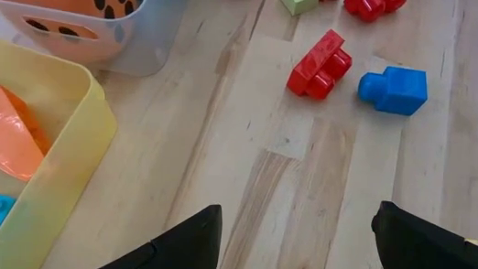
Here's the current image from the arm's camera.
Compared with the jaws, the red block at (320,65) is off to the right.
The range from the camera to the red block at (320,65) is 27.5 cm.
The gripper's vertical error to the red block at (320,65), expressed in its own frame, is 4.7 cm up.
